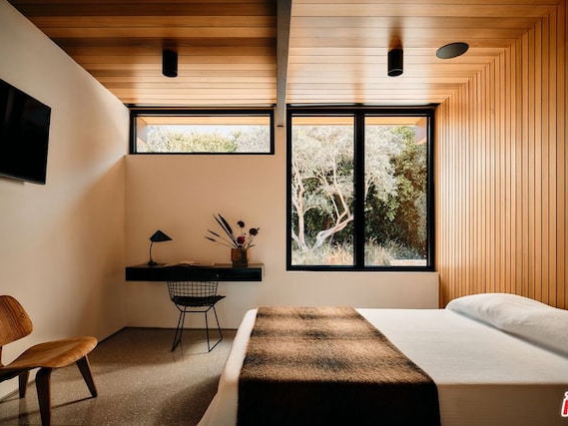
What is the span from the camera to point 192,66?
11.2 ft

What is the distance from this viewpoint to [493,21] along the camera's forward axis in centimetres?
263

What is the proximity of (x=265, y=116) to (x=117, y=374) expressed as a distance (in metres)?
3.27

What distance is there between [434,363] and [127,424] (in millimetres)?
1867

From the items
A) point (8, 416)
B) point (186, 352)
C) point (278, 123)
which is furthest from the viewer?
point (278, 123)

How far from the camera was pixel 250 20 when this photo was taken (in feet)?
8.85

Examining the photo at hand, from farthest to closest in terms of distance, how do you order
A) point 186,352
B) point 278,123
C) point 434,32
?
point 278,123 > point 186,352 > point 434,32

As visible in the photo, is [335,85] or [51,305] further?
[335,85]

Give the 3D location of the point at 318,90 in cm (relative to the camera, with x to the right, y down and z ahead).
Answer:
(39, -137, 398)

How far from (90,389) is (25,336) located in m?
0.58

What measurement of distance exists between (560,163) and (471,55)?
133cm

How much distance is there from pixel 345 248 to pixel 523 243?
80.5 inches

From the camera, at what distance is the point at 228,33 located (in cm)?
287

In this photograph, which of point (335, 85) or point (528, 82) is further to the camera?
point (335, 85)

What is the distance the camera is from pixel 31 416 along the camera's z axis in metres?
2.33

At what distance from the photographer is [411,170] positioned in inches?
178

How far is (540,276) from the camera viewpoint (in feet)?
8.57

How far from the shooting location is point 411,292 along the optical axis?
4354 millimetres

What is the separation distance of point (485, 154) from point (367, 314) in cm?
190

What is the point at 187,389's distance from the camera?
2700 mm

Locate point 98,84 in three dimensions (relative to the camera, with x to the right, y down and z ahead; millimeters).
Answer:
(-1973, -1370, 3840)

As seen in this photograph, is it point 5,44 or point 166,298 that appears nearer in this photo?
point 5,44

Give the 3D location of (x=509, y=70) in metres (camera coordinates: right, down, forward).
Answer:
(1.91, -1.21, 2.99)
